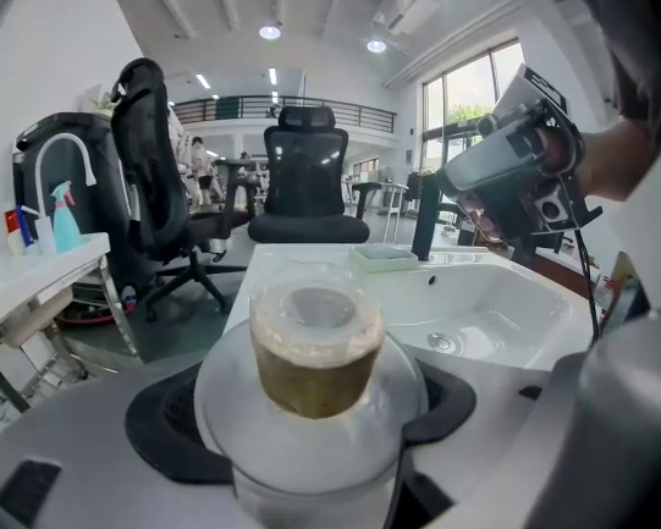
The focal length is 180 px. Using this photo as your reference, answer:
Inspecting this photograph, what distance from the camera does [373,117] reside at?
473.0 cm

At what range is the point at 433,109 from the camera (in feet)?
12.381

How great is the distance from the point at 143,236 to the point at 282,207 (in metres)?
0.725

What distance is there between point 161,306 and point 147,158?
754 millimetres

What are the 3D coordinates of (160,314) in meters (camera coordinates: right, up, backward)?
(-0.852, -0.271, -0.699)

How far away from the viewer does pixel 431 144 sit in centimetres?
419.6

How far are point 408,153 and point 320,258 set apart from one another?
5892 mm

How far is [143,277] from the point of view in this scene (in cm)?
77.6

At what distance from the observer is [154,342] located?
21.67 inches

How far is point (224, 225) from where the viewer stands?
2.475 feet

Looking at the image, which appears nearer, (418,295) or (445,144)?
(418,295)

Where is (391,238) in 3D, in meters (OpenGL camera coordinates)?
(0.899, 0.369, -2.663)

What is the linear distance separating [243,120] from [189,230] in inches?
213.38

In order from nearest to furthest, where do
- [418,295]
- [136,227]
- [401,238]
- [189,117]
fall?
[418,295] → [136,227] → [401,238] → [189,117]

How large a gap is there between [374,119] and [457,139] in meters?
2.570

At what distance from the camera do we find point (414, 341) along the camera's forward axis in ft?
1.084

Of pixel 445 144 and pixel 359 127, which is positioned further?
pixel 359 127

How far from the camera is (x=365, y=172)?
555.2 centimetres

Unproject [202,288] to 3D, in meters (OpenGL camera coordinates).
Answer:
(-0.777, -0.159, -0.966)

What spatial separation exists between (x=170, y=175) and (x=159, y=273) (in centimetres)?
74.5

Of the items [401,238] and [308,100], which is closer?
[401,238]

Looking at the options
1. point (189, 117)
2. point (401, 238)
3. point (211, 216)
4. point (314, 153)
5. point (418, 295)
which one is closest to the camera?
point (418, 295)

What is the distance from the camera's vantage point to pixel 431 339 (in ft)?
1.114
